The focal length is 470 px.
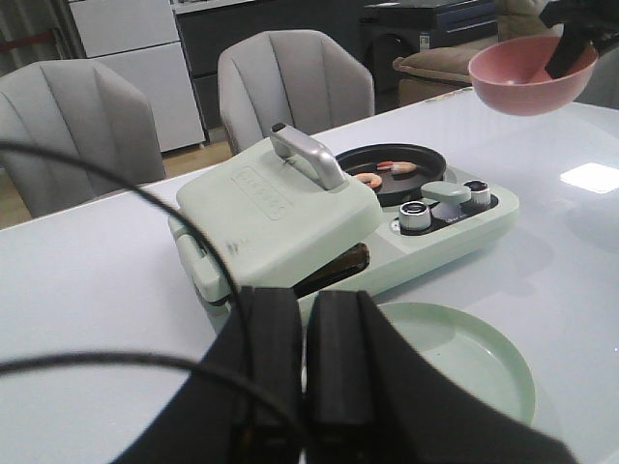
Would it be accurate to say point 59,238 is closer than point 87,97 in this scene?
Yes

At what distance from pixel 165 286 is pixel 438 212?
0.343 metres

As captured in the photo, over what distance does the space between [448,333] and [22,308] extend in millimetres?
511

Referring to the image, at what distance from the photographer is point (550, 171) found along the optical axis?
719 mm

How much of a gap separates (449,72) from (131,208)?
1.360 metres

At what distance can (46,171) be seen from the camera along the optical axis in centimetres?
153.5

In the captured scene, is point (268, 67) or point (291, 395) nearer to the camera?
point (291, 395)

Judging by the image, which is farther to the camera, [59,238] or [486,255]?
[59,238]

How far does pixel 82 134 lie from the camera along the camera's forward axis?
1.625 metres

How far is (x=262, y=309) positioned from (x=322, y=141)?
891 millimetres

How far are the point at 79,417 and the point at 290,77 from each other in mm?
1205

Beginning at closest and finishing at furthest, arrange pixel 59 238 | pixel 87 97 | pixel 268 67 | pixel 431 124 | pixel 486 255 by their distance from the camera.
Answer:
pixel 486 255 → pixel 59 238 → pixel 431 124 → pixel 268 67 → pixel 87 97

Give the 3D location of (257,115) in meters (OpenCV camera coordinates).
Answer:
(-0.158, -0.285, 1.425)

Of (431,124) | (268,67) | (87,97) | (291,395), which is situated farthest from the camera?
(87,97)

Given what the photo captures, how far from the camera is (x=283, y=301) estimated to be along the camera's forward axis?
10.8 cm

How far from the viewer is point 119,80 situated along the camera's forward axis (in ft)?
5.326

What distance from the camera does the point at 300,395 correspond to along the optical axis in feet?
0.281

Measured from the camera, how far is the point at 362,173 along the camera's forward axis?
661mm

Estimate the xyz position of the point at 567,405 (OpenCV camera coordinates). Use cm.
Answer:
(19.9, 15.1, 37.1)

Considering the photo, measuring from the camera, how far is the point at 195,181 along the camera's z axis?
23.55 inches

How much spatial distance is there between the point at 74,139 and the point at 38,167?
0.171m

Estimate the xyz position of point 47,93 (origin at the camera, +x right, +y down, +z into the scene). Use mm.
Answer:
(-857, -383, 1563)

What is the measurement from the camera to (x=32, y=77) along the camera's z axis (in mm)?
1534
